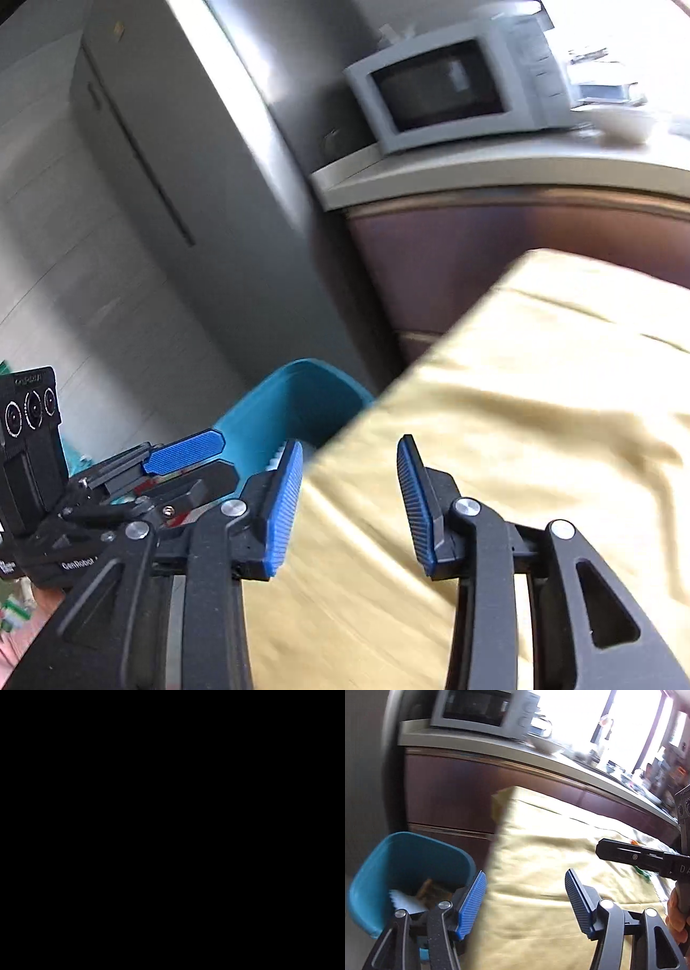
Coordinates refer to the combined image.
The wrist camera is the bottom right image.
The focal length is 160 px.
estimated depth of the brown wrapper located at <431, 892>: 29.1cm
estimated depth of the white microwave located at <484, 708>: 52.7cm
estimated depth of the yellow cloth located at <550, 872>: 22.0cm
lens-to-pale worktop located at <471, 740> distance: 44.1cm
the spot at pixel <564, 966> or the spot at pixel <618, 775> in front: The spot at pixel <564, 966>
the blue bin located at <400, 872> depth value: 26.5cm
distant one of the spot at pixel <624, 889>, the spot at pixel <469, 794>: The spot at pixel <469, 794>
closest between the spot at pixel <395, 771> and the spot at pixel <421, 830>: The spot at pixel <395, 771>
